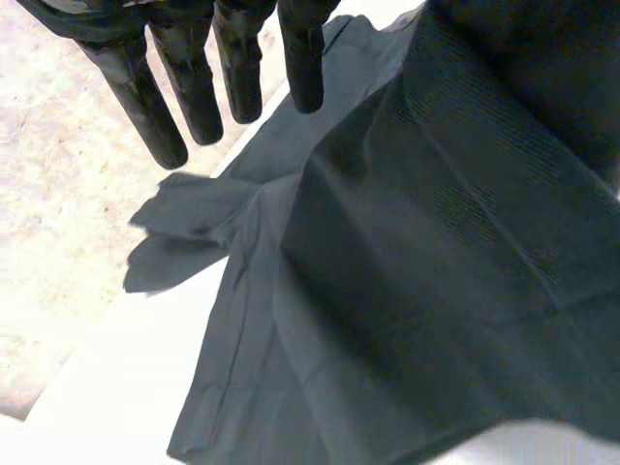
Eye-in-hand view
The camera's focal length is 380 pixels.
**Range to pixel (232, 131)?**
About 0.701 m

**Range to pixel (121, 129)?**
About 0.617 m

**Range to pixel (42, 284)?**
About 0.604 m

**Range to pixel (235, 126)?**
About 0.700 m

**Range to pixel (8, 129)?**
About 0.551 m

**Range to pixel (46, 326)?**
About 0.618 m

